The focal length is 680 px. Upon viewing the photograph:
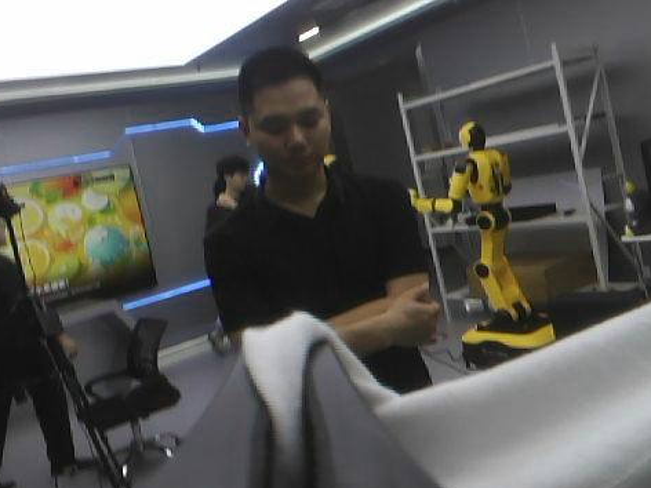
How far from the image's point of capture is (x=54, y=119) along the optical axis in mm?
5331

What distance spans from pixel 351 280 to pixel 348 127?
518.6cm

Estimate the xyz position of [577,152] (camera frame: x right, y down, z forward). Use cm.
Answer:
(168.5, -62.2, 468.9)

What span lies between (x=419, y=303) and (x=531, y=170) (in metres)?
4.367

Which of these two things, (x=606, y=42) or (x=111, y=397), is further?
(x=606, y=42)

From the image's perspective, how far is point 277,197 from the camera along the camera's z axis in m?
1.210

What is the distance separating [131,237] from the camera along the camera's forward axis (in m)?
5.538

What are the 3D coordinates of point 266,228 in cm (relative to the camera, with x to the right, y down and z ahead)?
(-10.2, -2.8, 118.5)

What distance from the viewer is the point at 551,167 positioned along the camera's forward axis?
512.5 centimetres

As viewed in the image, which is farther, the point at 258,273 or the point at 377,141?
the point at 377,141

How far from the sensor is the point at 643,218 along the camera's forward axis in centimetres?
342.8

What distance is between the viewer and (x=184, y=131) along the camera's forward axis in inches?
234.39

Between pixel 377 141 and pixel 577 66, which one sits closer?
pixel 577 66

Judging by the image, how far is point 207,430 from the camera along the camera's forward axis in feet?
0.285

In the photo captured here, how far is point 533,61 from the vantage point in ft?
16.521

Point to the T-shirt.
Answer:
(567, 423)

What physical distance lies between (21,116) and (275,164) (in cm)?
471.4

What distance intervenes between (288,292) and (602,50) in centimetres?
424.7
